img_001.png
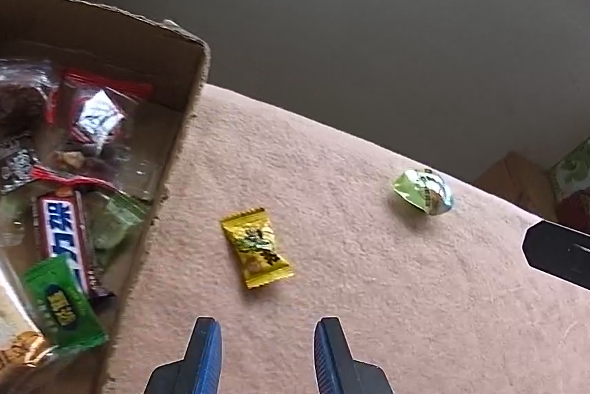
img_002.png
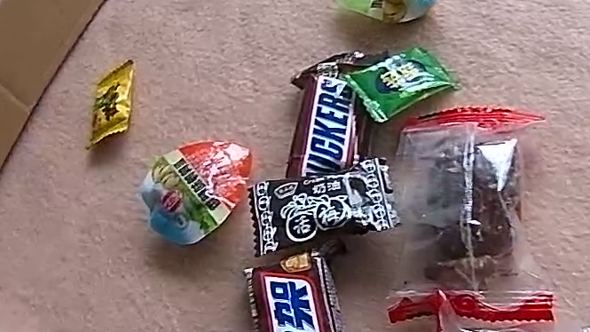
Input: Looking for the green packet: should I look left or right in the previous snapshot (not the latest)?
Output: left
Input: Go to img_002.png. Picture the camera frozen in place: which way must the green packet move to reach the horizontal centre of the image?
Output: left
